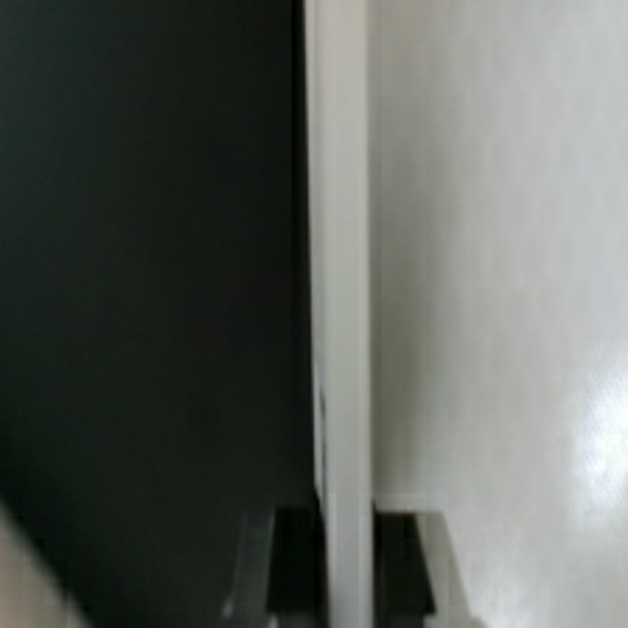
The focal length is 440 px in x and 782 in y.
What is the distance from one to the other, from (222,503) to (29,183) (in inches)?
3.29

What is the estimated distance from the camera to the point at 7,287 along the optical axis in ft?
0.459

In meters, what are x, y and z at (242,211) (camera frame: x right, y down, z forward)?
(-0.024, -0.018, 0.143)

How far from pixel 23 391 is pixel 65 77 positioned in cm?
5.9

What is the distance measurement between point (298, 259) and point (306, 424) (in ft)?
0.107

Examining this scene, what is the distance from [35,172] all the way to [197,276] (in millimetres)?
51

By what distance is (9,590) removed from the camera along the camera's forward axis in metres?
0.140

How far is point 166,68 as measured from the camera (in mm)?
136

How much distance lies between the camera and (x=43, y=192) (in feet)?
0.451

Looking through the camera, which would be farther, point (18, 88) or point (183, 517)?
point (183, 517)

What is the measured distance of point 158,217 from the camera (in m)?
0.141

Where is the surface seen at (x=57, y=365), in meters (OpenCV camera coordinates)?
(-0.085, 0.010, 0.144)

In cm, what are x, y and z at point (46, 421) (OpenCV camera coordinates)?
(-8.9, 2.1, 14.6)

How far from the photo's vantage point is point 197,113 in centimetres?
13.8

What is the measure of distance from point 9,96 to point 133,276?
46mm

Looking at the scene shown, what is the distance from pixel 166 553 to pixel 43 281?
64 mm

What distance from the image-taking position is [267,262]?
0.477ft

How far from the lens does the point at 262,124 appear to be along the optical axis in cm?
14.0

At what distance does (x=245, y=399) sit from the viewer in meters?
0.150
